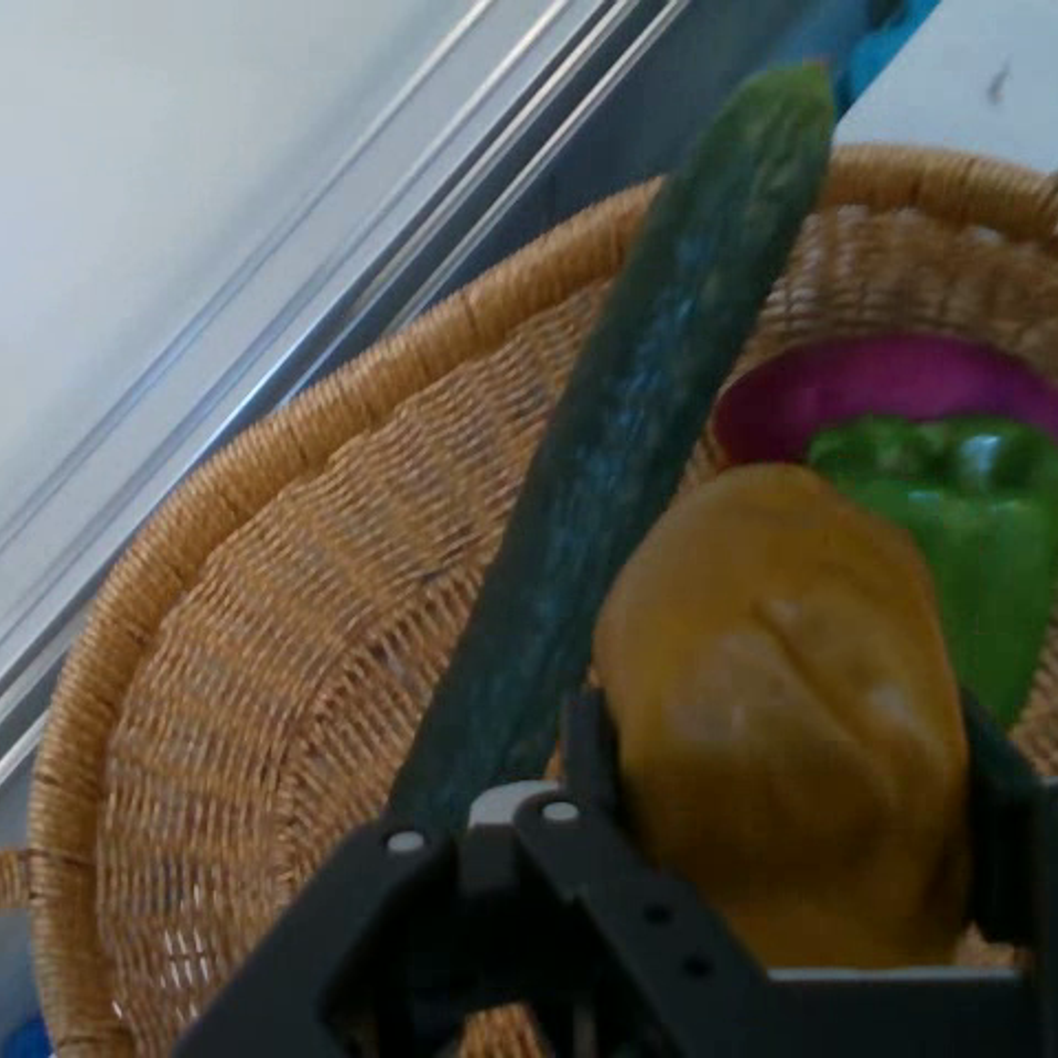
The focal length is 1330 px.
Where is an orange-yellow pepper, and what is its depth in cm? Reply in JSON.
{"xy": [787, 706], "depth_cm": 15.2}
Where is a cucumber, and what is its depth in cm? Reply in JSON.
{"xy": [633, 441], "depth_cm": 34.8}
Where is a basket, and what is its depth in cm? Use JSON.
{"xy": [256, 728], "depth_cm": 43.7}
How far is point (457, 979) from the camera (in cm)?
13.4
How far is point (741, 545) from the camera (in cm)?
17.3
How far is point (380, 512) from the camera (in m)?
0.436
